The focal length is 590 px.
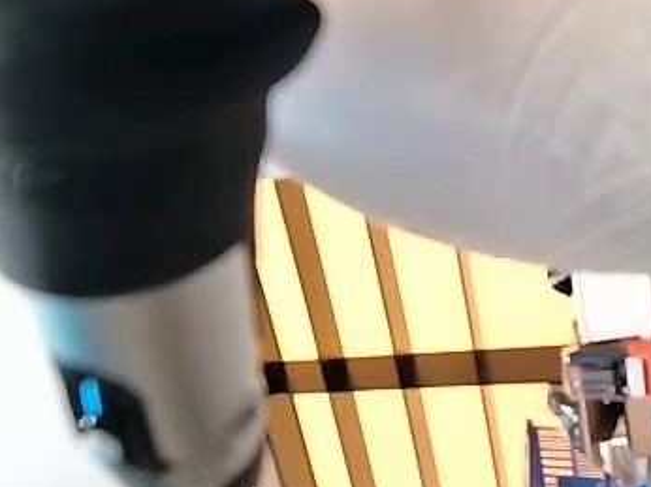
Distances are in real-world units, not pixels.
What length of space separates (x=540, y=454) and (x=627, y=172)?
119.7 cm

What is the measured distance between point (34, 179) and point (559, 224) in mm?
86

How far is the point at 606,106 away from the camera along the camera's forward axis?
0.317ft

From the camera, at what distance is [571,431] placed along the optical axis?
110.3cm

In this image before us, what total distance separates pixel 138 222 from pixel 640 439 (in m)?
1.066

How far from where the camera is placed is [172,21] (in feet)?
0.180

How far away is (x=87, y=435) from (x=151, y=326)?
20 mm

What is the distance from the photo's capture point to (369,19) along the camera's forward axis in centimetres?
9.7

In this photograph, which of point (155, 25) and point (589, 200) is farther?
point (589, 200)

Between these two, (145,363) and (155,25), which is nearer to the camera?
(155,25)

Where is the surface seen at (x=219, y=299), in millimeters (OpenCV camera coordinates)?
(-13, 7, 77)

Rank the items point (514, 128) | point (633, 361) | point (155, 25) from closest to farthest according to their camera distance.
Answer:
point (155, 25) < point (514, 128) < point (633, 361)

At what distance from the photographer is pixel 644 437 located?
93.4cm

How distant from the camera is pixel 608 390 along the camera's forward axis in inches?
34.36

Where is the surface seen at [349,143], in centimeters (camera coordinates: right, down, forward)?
(0.4, -1.8, 10.5)

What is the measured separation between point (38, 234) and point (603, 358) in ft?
3.059

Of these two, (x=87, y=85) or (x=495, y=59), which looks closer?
(x=87, y=85)

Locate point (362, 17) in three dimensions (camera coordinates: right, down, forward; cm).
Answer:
(0.6, -3.8, 9.7)

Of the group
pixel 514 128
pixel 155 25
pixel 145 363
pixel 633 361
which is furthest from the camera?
pixel 633 361

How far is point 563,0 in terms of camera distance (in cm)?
9.4

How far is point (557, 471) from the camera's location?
110.4cm

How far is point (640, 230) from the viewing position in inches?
4.24

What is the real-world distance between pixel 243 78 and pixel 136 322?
1.23 inches
